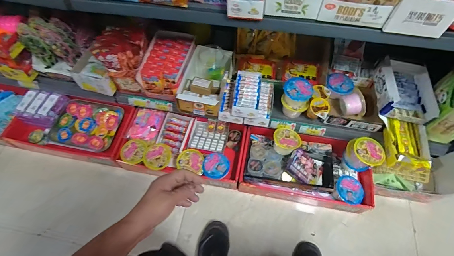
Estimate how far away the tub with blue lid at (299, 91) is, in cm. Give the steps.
Opposite edges: (298, 76), (298, 108)
Physical size ≈ 10.7 cm
Size in pixels = 108 - 76 = 32 px
Focal length ≈ 250 px
Distance = focal length * physical size / size in pixels = 250 * 10.7 / 32 = 83.6 cm
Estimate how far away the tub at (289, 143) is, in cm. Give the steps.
Opposite edges: (273, 141), (301, 141)
Physical size ≈ 9.9 cm
Size in pixels = 301 - 273 = 28 px
Distance = focal length * physical size / size in pixels = 250 * 9.9 / 28 = 88.4 cm
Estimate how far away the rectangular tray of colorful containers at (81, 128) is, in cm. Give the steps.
Opposite edges: (56, 120), (116, 132)
Physical size ≈ 24.4 cm
Size in pixels = sqrt((116 - 56)^2 + (132 - 120)^2) = 61 px
Distance = focal length * physical size / size in pixels = 250 * 24.4 / 61 = 100.0 cm
